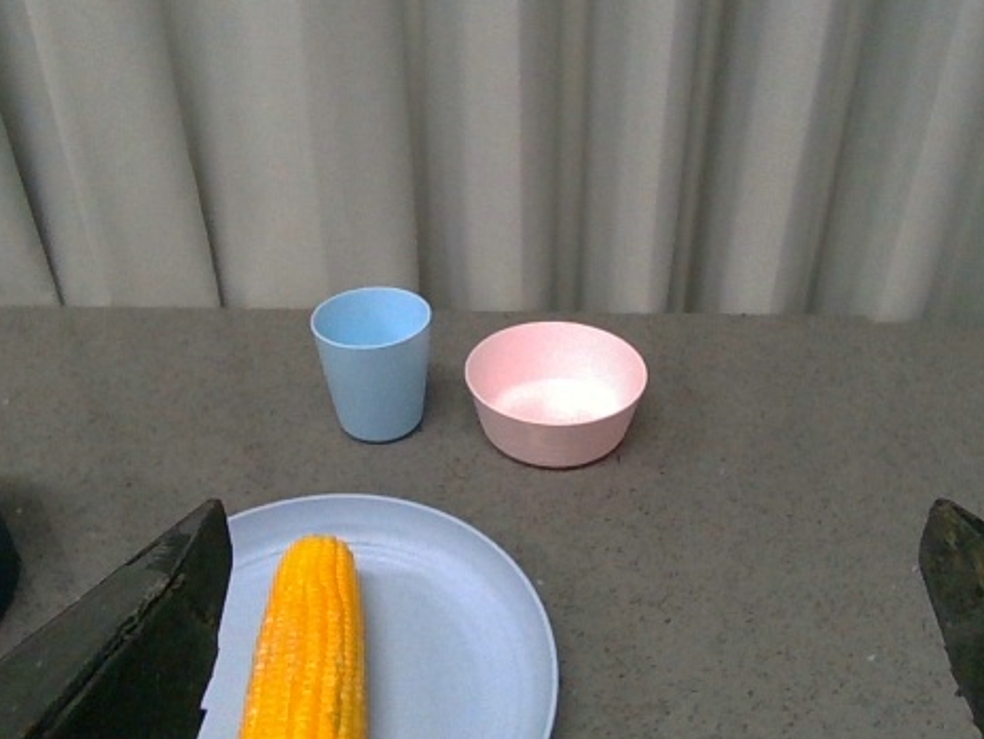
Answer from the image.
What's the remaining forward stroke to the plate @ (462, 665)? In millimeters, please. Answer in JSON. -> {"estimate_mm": 193}
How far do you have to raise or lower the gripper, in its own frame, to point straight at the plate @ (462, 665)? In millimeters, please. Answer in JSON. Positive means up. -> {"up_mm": -271}
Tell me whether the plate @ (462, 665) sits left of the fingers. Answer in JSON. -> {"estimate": true}
